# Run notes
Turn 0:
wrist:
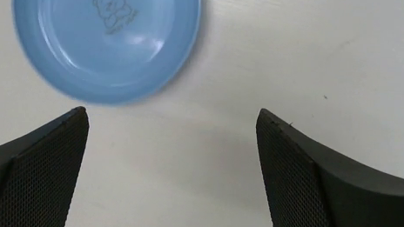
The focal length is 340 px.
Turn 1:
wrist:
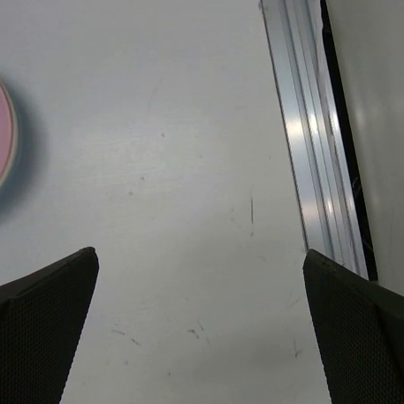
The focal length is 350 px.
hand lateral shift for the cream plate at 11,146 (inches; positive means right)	-8.4
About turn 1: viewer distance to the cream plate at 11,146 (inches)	14.5
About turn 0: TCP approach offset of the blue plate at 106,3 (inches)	8.1
